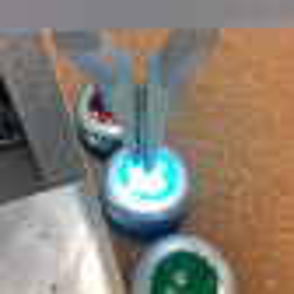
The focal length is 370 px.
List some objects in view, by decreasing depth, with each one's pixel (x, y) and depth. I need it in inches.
silver metal frame: [40, 253]; 27.4 in
red button light: [99, 113]; 11.8 in
glowing blue button light: [155, 183]; 10.3 in
green button light: [183, 271]; 9.1 in

